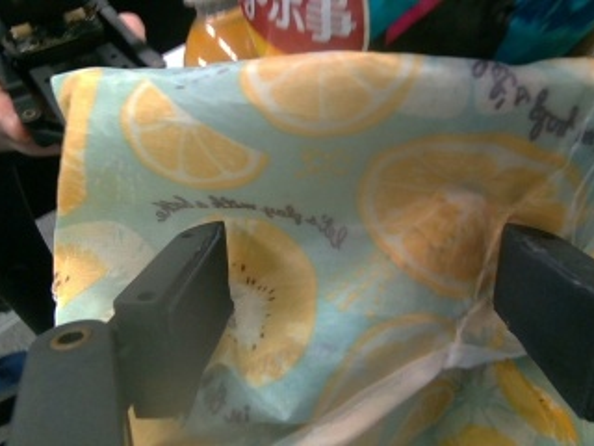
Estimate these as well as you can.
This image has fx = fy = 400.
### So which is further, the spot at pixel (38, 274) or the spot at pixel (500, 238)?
The spot at pixel (38, 274)

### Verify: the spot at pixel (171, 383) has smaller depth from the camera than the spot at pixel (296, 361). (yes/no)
Yes

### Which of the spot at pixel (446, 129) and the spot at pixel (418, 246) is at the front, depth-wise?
The spot at pixel (446, 129)

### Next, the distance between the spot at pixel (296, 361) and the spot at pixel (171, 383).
3 centimetres

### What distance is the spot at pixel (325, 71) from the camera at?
8 centimetres

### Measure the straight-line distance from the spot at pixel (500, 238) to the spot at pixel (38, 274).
54 centimetres

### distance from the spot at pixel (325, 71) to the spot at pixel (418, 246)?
5 centimetres

